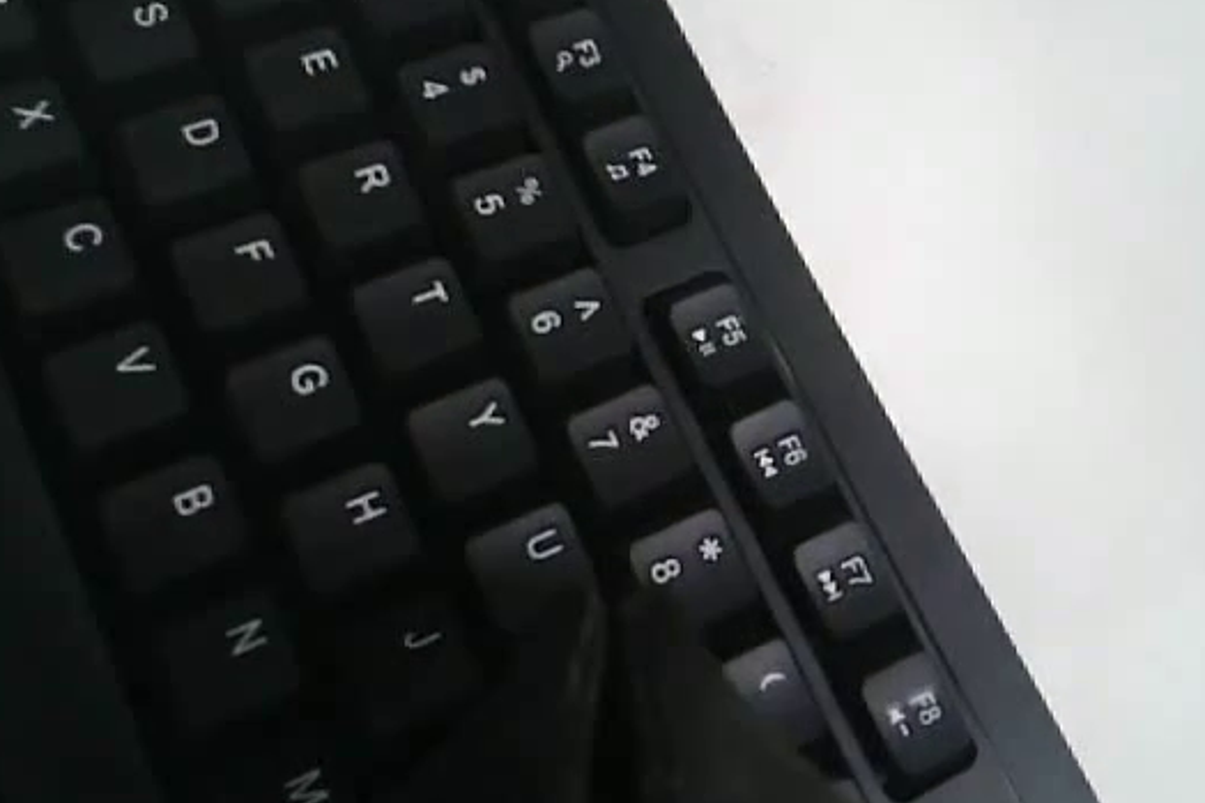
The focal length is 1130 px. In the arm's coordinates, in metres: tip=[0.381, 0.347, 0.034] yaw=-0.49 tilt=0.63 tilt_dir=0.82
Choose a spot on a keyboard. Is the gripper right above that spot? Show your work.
Keyboard: at (355, 307)
Where the gripper would land: (571, 729)
Offset right in the image ≈ -0.030 m
Offset up in the image ≈ 0.053 m
Image right, in the arm's axes = (cos(yaw), sin(yaw)) = (cos(-0.49), sin(-0.49)) = (0.882, -0.471)
Image up, in the arm's axes = (-sin(yaw), cos(yaw)) = (0.471, 0.882)
Move = offset right × image right + offset up × image up = -0.030 × (0.882, -0.471) + 0.053 × (0.471, 0.882) = (-0.001, 0.061) m
Goal = tip + move = (0.381, 0.347) + (-0.001, 0.061) = (0.380, 0.408) m
Length of the move = √((-0.001)² + 0.061²) = 0.061 m
Lined up (within 0.02 m)? 0.061 ≥ 0.02, so no
